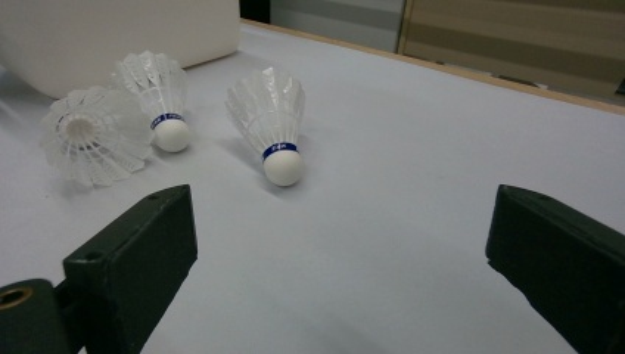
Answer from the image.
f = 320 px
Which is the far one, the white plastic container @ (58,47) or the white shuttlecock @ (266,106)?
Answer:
The white plastic container.
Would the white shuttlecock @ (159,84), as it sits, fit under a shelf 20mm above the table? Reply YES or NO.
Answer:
NO.
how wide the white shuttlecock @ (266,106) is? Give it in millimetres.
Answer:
48mm.
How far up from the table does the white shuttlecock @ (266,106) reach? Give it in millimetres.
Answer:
54mm.
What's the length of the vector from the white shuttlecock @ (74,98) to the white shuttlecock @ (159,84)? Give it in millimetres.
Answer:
60mm.
